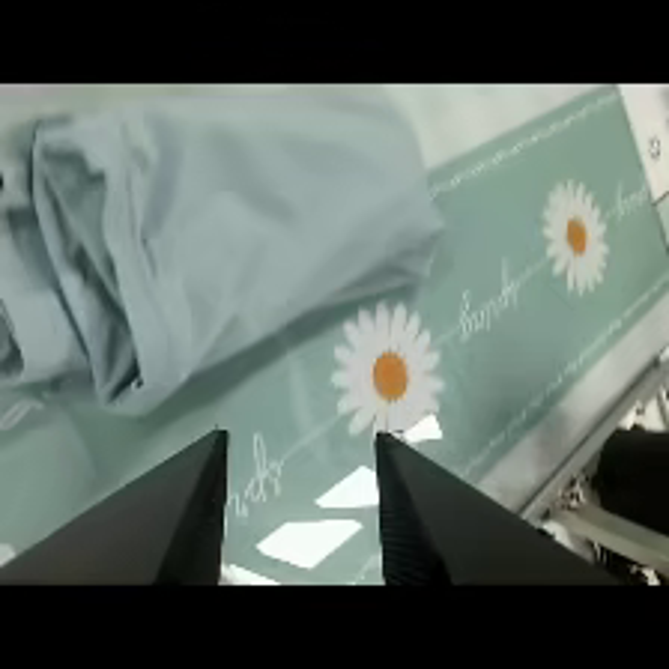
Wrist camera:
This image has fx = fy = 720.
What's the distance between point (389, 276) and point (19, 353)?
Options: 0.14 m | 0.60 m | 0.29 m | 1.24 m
0.29 m

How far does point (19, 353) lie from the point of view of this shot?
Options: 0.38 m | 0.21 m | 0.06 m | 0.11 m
0.38 m

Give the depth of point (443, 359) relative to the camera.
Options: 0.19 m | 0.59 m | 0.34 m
0.59 m

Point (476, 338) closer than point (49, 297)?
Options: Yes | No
No

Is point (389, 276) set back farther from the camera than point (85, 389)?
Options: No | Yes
Yes

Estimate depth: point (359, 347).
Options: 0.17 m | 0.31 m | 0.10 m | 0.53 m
0.53 m

